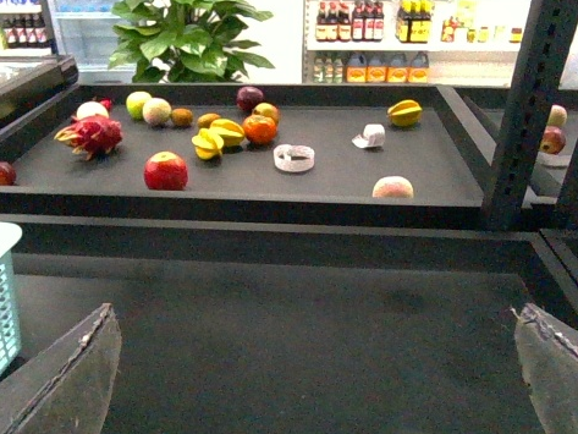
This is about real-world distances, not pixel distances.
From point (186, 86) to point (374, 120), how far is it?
2.020 feet

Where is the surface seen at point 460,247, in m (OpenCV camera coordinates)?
(0.279, 0.050, 0.810)

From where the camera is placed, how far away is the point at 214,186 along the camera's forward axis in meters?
1.10

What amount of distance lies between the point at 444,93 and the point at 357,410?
110.6 cm

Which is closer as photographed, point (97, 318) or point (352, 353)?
point (97, 318)

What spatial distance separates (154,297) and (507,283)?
0.56 metres

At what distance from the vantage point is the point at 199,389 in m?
0.62

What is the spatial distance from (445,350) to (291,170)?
1.969 ft

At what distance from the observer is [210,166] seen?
1185 mm

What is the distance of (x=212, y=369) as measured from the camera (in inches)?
25.40

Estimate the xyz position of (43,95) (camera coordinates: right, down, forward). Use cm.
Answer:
(-74.2, -36.6, 142.3)

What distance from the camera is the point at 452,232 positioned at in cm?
82.3

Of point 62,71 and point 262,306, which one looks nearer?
point 262,306

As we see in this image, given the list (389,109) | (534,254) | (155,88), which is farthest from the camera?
(155,88)

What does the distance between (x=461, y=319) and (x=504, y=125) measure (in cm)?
30.2

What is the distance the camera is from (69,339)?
0.08 meters

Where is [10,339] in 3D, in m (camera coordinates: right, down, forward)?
(-0.365, 0.160, 0.620)

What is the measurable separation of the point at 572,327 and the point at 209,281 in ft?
1.74

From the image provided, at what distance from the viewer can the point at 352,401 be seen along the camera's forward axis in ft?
2.01

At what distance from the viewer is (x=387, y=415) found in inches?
23.50

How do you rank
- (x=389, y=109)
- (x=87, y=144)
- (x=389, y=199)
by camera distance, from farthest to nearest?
(x=389, y=109) > (x=87, y=144) > (x=389, y=199)

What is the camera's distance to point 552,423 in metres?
0.09

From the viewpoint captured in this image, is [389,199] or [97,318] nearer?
[97,318]
